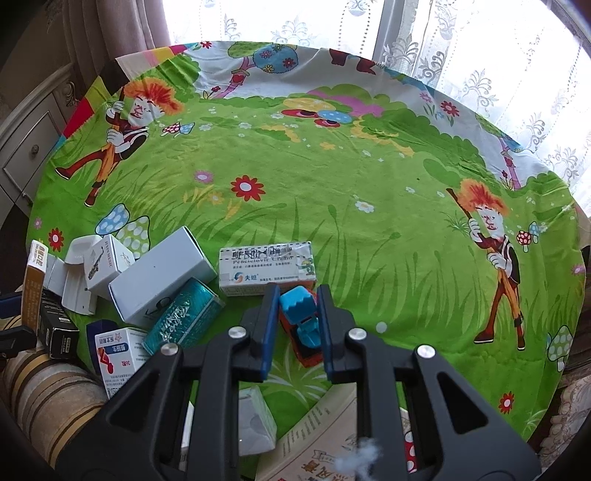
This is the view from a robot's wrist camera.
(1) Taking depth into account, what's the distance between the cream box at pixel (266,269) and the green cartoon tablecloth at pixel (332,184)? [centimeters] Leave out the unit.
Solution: 13.1
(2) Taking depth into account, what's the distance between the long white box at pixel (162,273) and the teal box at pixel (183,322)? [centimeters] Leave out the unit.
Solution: 3.7
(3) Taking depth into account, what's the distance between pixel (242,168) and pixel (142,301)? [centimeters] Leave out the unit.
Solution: 18.2
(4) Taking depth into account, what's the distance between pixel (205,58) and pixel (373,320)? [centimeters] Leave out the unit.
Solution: 57.9
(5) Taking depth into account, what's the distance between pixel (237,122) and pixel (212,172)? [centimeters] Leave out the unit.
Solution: 11.2
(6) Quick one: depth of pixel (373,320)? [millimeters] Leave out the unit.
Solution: 172
